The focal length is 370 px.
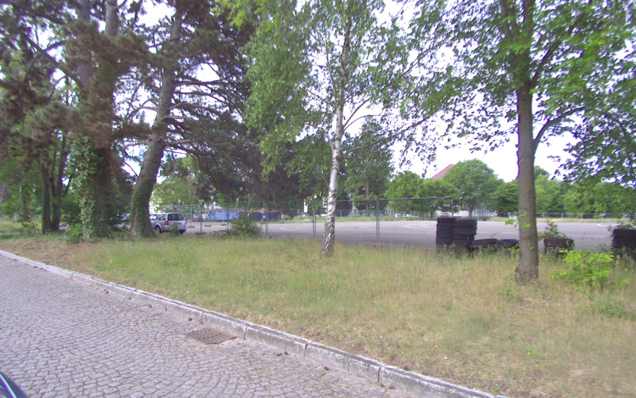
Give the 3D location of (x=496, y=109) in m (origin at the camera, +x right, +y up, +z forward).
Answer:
(3.03, 1.48, 6.48)

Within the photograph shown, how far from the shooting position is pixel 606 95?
4.25 m

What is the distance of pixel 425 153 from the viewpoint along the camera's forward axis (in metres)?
10.3

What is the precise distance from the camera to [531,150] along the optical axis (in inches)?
249

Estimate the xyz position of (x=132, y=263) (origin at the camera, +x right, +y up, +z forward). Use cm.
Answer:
(-433, -147, 861)

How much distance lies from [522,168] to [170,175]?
65.4 ft

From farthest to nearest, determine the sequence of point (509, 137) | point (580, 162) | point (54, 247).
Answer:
point (54, 247) > point (580, 162) > point (509, 137)

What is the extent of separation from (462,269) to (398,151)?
144 inches

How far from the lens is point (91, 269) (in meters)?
8.98

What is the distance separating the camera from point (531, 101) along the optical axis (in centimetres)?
632

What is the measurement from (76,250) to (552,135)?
13.7m

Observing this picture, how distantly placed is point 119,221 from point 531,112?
23849mm

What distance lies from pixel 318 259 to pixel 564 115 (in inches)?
245

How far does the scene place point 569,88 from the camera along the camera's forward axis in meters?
4.53

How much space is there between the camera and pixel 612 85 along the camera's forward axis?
13.6ft

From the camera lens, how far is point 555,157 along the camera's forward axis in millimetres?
7836

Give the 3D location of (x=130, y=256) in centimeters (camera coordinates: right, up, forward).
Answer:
(-478, -142, 939)

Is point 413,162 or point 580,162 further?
point 413,162

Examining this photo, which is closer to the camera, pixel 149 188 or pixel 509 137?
pixel 509 137

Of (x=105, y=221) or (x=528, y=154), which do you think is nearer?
(x=528, y=154)

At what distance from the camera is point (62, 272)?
9389 mm

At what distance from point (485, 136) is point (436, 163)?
281cm

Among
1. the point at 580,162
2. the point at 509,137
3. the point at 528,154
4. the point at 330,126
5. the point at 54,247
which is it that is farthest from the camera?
the point at 54,247
